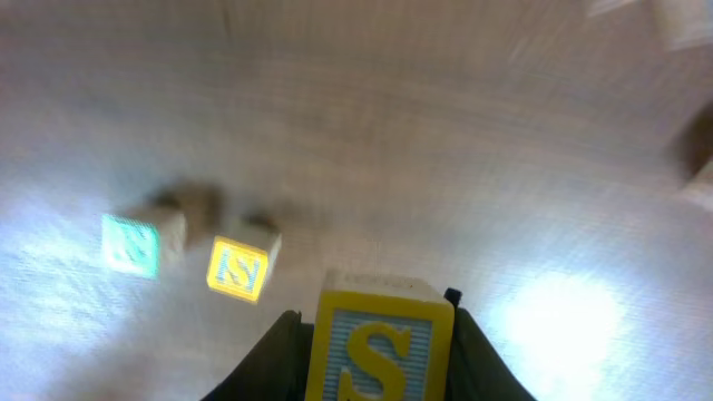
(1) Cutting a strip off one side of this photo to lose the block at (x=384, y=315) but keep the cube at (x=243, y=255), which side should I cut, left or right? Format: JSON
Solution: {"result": "right"}
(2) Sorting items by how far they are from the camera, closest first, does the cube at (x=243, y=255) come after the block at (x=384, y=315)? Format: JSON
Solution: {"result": "yes"}
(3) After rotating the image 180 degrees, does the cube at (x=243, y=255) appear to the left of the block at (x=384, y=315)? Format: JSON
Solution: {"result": "no"}
